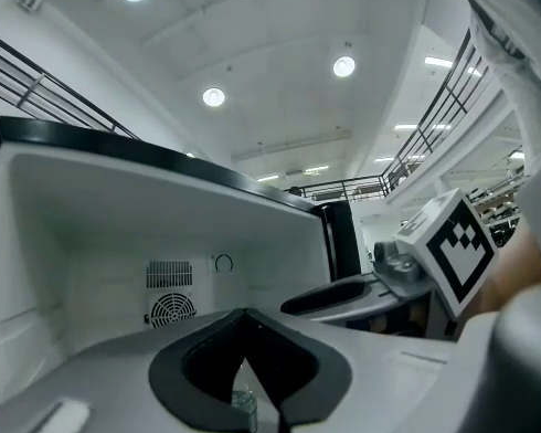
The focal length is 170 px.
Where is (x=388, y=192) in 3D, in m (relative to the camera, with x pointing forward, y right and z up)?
(5.683, 4.365, 0.911)

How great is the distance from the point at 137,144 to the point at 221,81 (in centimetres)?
550.6

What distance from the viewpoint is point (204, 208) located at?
6.46 inches

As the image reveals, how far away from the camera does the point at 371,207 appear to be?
5.363m

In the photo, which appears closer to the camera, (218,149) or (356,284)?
(356,284)

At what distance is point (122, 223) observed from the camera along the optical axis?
153 millimetres

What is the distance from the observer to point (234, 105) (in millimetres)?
4724

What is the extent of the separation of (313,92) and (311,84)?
28.5cm

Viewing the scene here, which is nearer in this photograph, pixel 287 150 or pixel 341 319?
pixel 341 319

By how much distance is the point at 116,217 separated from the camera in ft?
0.442

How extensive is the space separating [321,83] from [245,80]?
7.534 ft

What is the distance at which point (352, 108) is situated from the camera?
17.510ft

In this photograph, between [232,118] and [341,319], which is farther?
[232,118]

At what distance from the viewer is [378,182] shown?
19.395 ft

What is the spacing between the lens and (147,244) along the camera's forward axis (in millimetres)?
242

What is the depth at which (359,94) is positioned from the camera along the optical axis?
470.6 centimetres

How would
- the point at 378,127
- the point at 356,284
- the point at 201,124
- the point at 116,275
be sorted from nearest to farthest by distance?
the point at 356,284
the point at 116,275
the point at 201,124
the point at 378,127

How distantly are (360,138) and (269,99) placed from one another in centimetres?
428.3

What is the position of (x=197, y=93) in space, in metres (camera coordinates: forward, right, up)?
(4.008, -2.015, 3.690)

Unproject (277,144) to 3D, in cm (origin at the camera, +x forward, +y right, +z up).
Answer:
(672.6, 34.6, 300.9)

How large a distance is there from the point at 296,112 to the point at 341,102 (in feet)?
5.288

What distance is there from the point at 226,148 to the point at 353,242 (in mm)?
7127

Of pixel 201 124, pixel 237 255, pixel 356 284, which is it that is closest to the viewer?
pixel 356 284
